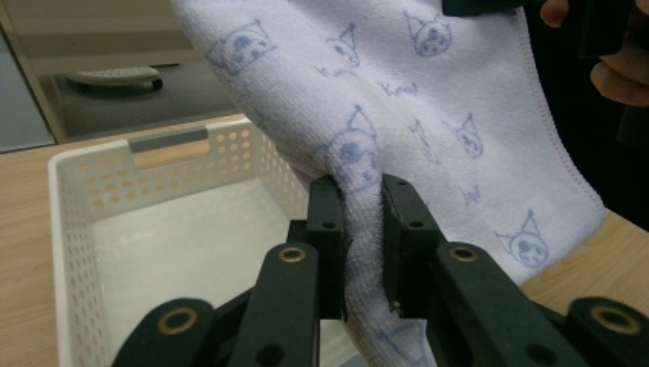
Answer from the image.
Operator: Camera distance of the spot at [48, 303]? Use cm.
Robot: 28.2 cm
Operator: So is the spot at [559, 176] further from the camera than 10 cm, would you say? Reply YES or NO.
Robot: YES
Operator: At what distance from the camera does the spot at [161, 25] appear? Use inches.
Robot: 49.4 in
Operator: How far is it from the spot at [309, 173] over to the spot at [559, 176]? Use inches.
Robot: 6.1 in
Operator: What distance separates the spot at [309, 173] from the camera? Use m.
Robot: 0.118 m
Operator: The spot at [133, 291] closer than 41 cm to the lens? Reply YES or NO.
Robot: YES
